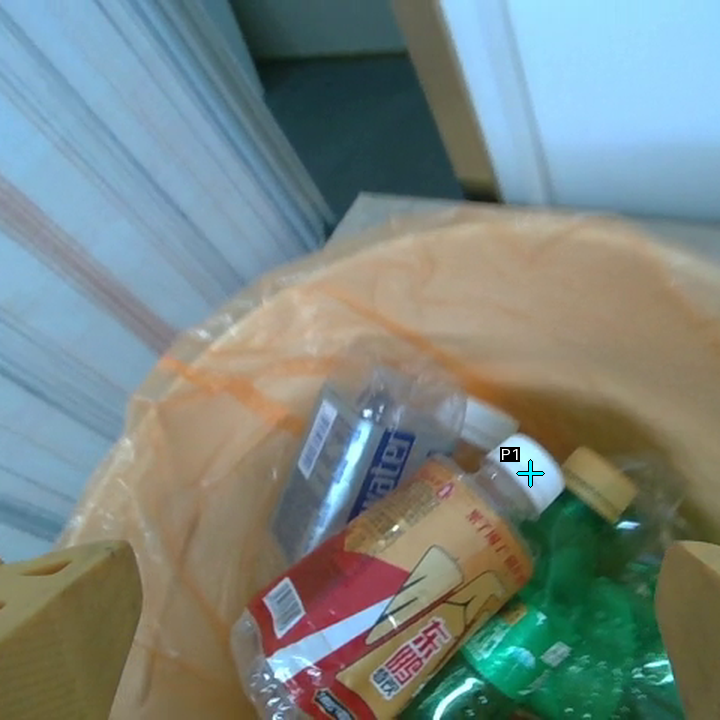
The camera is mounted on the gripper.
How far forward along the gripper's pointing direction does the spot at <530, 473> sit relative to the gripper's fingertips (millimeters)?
115

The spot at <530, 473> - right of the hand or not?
yes

